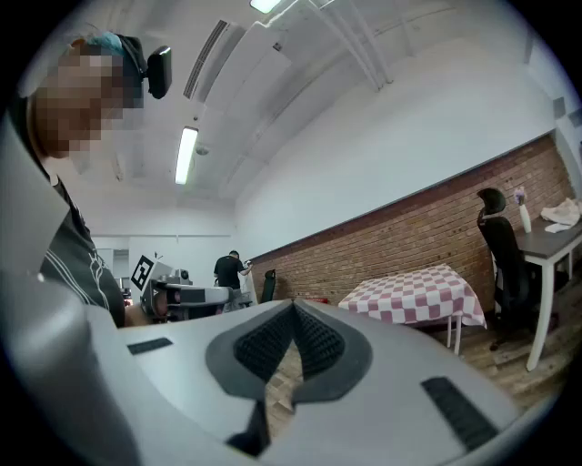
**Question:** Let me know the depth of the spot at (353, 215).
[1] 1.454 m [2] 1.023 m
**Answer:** [1] 1.454 m

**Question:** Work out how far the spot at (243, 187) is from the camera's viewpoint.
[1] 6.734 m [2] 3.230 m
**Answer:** [2] 3.230 m

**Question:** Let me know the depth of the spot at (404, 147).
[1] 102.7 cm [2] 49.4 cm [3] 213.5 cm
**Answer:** [1] 102.7 cm

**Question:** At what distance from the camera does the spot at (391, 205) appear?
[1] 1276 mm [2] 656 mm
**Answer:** [1] 1276 mm

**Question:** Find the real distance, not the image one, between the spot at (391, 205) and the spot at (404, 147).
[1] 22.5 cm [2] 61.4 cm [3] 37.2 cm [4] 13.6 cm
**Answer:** [2] 61.4 cm

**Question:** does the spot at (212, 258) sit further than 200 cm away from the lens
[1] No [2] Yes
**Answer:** [2] Yes

